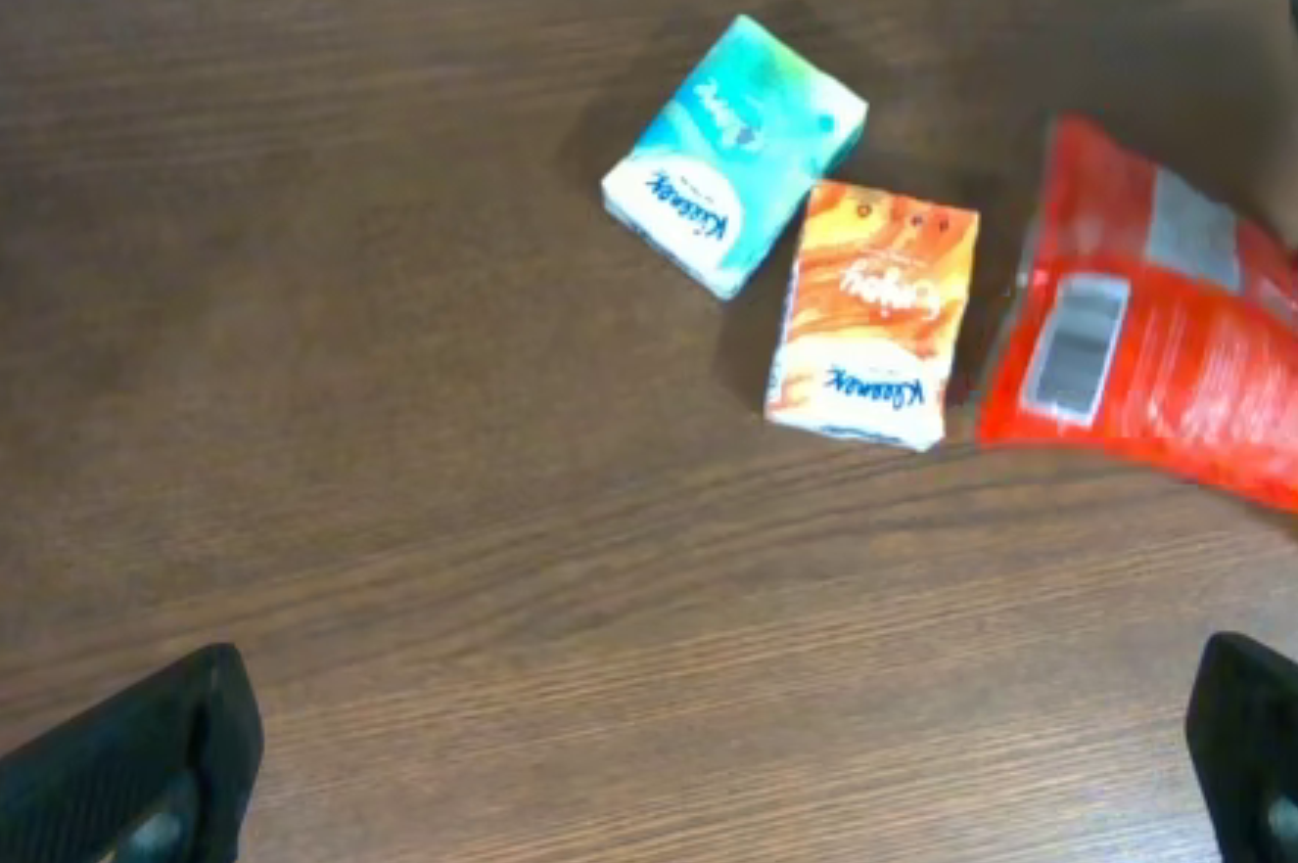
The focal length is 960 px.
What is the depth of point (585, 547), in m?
0.295
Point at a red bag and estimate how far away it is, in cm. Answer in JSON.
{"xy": [1176, 365], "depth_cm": 28.3}
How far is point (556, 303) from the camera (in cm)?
31.1
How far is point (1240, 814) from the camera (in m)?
0.087
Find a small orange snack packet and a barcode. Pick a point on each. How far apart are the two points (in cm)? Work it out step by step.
Small orange snack packet: at (888, 248), depth ≈ 29.2 cm
Barcode: at (1070, 365), depth ≈ 28.6 cm
Gap in the image plane ≈ 6.5 cm
Depth gap = 29.2 - 28.6 = 0.6 cm
Straight-line distance = √(gap in the image plane² + depth gap²) = √(6.5² + 0.6²) = 6.5 cm
